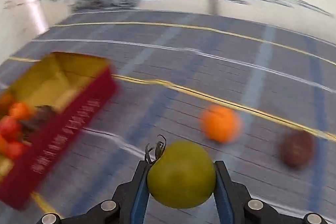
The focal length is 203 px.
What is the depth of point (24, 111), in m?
0.252
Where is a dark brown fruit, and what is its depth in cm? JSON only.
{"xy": [296, 148], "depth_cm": 17.6}
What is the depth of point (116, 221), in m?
0.071
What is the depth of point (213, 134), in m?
0.204
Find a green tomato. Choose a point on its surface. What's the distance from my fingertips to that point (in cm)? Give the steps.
Where the fingertips would meet: at (182, 170), depth ≈ 12.9 cm
Green tomato: at (180, 178), depth ≈ 9.6 cm
Ahead = object depth − fingertip depth = 9.6 − 12.9 = -3.3 cm
Right of the fingertips ≈ -0.1 cm
Down from the fingertips ≈ -0.6 cm
Distance = √(ahead² + right² + down²) = √((-3.3)² + (-0.1)² + (-0.6)²) = 3.4 cm
